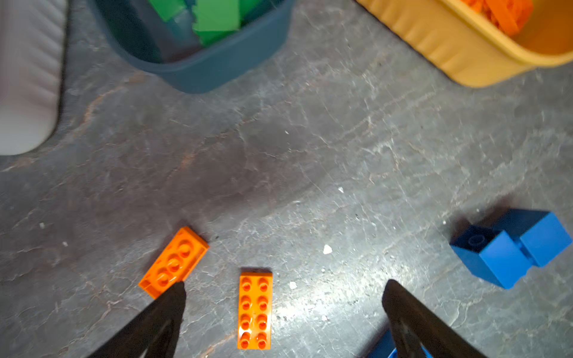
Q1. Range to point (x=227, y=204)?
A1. 8.2 inches

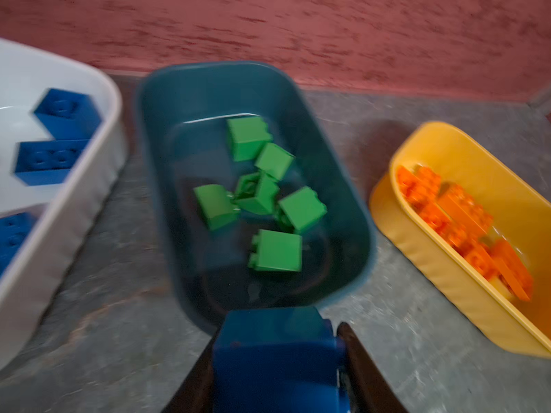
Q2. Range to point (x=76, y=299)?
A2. 7.6 inches

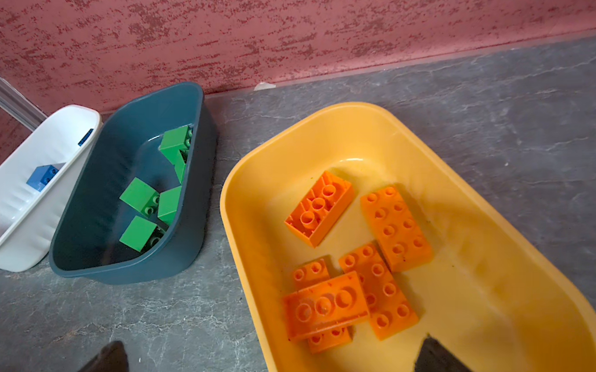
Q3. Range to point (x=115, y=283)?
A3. 12.0 inches

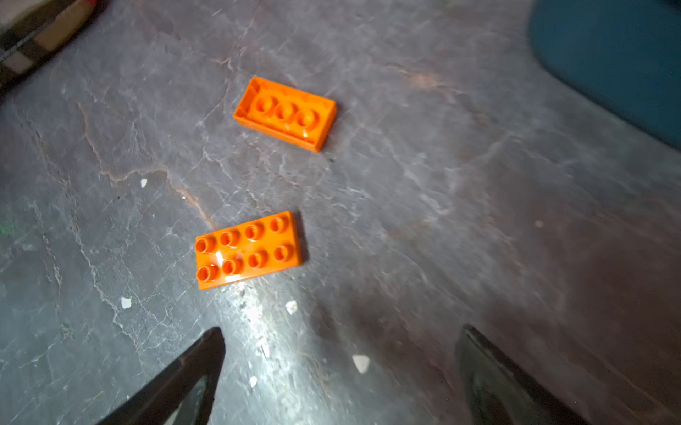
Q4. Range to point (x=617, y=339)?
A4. 4.6 inches

